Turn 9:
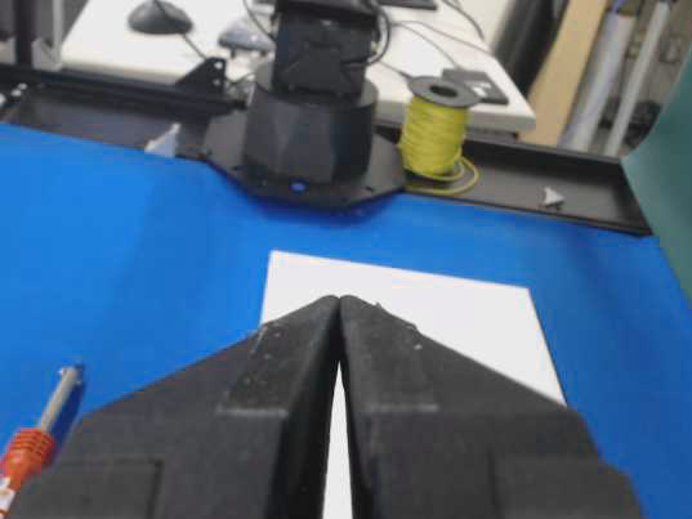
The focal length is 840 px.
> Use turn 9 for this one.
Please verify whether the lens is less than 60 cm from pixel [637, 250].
No
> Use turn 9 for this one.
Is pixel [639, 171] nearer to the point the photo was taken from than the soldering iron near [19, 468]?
No
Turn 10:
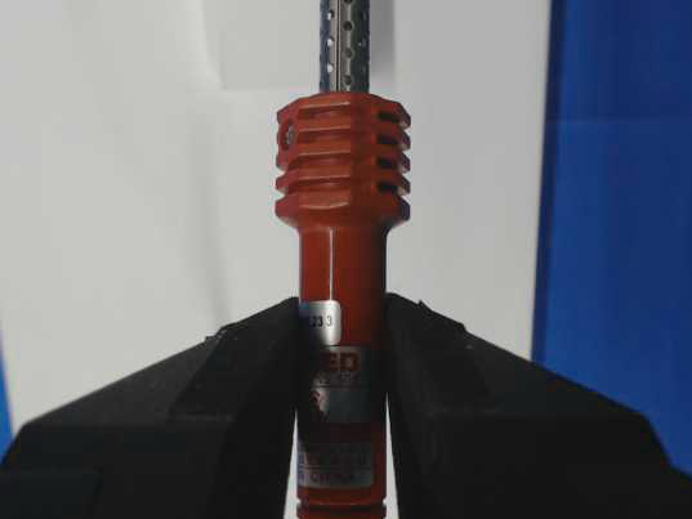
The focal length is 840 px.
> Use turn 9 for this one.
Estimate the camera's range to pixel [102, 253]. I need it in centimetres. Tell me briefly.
Somewhere near 66.6 cm.
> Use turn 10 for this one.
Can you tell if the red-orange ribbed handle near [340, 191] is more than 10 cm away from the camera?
Yes
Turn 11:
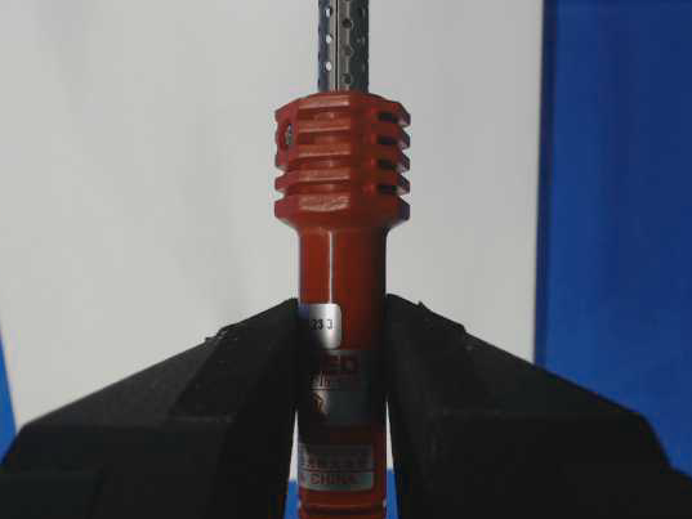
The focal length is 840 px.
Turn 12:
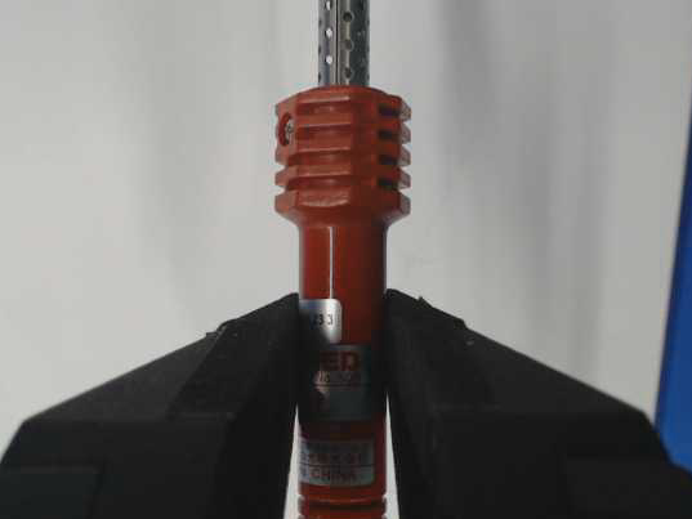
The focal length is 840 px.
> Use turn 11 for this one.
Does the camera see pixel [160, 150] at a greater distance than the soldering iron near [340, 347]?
Yes
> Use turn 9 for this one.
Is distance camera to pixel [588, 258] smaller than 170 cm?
Yes
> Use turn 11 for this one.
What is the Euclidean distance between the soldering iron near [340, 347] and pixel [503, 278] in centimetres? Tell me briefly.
Roughly 23.0 cm.
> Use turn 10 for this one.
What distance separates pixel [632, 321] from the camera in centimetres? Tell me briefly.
About 38.2 cm from the camera.
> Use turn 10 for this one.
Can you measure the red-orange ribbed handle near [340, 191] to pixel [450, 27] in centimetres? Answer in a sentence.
I'd say 20.9 cm.
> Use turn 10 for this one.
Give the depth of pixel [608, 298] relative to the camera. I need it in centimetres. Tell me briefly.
About 37.8 cm.
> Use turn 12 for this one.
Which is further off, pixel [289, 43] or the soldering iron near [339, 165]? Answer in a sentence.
Pixel [289, 43] is the farther one.
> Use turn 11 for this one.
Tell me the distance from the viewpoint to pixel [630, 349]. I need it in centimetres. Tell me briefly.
38.9 cm.
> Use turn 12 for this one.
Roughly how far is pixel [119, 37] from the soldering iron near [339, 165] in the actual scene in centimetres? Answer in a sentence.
It's about 9.9 cm.
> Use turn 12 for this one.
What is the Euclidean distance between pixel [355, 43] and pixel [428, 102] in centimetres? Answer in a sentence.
I get 7.9 cm.
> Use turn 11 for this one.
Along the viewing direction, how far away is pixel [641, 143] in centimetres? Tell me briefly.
36.5 cm or so.
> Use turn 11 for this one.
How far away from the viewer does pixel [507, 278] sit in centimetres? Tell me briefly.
About 36.9 cm.
